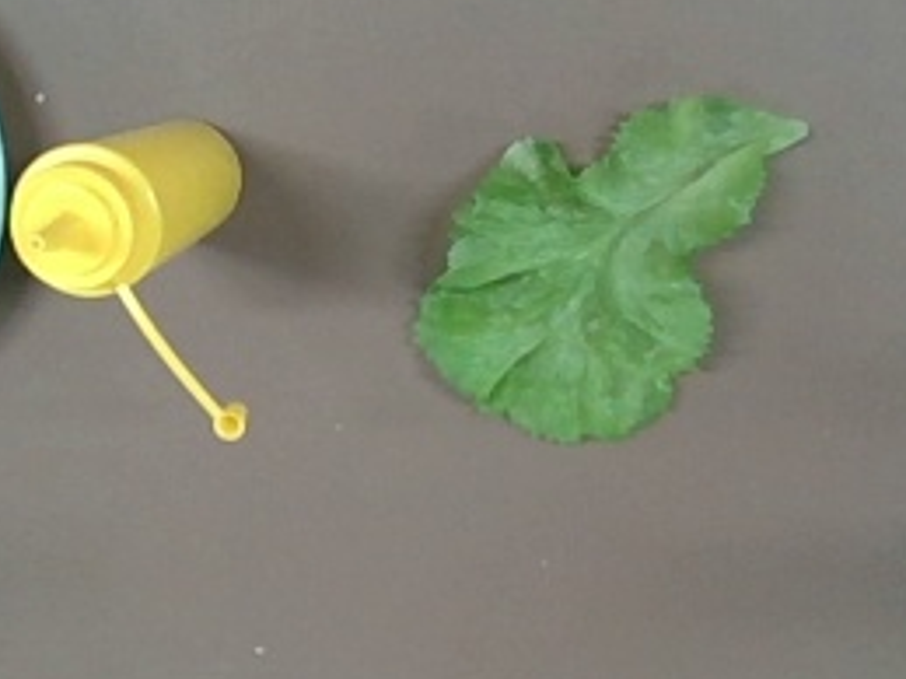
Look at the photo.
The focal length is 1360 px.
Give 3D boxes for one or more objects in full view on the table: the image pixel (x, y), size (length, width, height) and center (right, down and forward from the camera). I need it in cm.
- yellow squeeze bottle: [96, 218], [9.9, 4.4, 15.6], [-9.1, -3.1, 48.2] cm
- green leaf: [568, 302], [15.3, 10.7, 2.5], [5.6, -3.3, 54.2] cm

